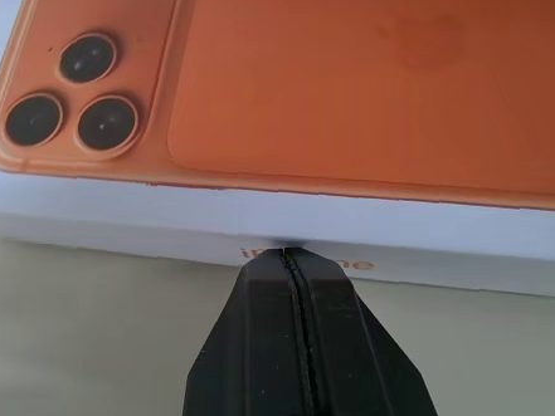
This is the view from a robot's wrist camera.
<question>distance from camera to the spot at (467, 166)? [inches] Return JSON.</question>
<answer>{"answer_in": 3.6}</answer>
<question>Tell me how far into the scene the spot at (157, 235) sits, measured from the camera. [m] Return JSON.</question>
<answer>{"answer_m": 0.098}</answer>
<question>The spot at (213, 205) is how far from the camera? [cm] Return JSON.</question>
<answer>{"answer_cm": 9.3}</answer>
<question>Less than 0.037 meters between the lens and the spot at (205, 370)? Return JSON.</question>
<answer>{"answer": false}</answer>
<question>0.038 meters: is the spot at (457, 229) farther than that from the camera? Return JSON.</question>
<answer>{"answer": true}</answer>
